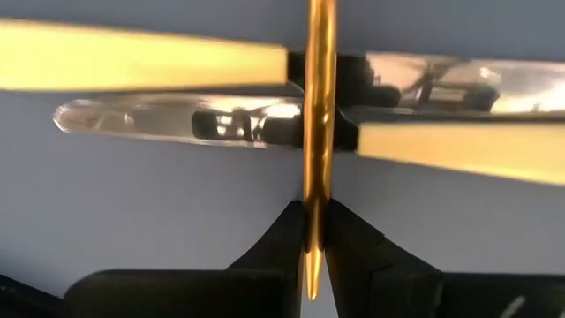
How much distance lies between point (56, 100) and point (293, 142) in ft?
0.289

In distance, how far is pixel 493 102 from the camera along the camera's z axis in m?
0.082

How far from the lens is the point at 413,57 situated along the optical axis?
8.2 centimetres

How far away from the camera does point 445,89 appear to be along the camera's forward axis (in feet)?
0.271

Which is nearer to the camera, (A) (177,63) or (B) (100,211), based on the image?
(A) (177,63)

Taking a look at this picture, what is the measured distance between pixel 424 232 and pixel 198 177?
0.093 meters

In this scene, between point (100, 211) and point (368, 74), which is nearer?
point (368, 74)

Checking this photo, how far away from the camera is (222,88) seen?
3.41 inches

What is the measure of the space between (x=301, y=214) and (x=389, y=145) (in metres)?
0.035

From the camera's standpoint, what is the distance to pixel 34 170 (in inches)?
4.73

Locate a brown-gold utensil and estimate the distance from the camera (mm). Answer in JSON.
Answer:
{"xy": [318, 132], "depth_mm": 88}

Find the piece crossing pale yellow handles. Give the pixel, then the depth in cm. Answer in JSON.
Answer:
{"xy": [142, 55], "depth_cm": 7.8}

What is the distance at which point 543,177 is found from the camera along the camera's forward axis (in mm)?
84

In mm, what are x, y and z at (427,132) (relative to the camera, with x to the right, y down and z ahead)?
(42, -9, 84)

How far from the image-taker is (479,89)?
8.2 centimetres

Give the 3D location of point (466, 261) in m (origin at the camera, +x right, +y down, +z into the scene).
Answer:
(0.077, 0.042, 0.120)

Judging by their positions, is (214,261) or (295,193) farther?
(214,261)

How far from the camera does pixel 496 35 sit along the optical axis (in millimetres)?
81

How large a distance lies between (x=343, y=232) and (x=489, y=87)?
0.194 ft
